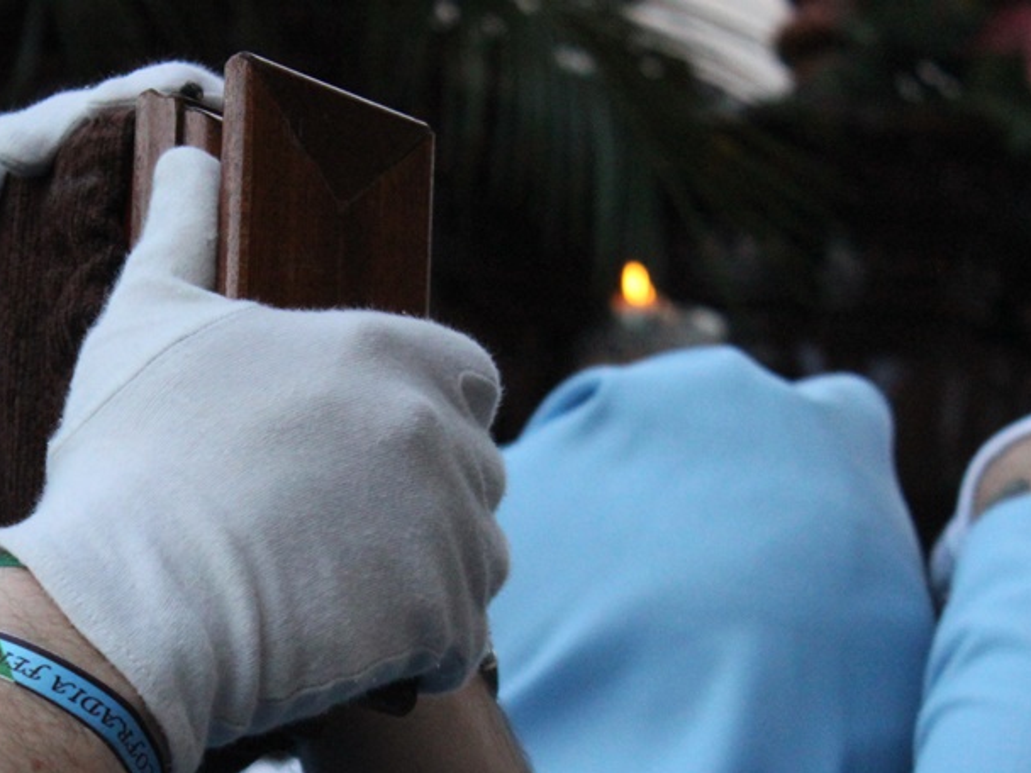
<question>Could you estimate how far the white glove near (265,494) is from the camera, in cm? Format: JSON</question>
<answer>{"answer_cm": 78.4}</answer>
